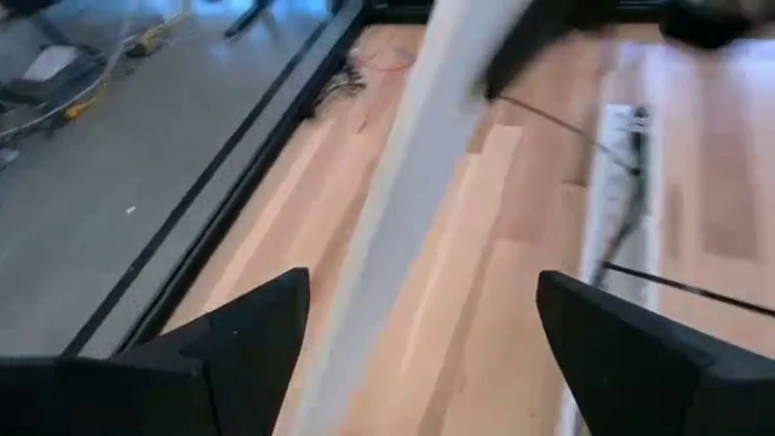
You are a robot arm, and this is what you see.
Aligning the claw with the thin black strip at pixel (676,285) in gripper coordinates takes 23.2cm right and 10.8cm down.
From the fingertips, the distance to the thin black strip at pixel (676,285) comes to 32.3cm.
